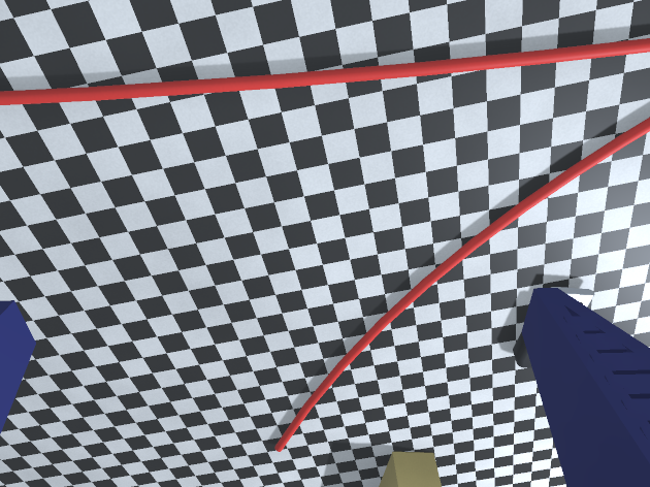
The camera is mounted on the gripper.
1. For pixel 504,125 and the block at 409,483, whose distance to the camera is larger?
the block at 409,483
2. Say how far the block at 409,483 is from pixel 336,21. Roughly is fine.
24 cm
3. What's the depth to pixel 574,202? Roughly is fine.
21 cm
4. What is the distance between pixel 32,313 and pixel 574,202, measured point to point? Roughly is fine.
23 cm
5. Pixel 241,420 is how far from the camera? Roughly is fine.
29 cm
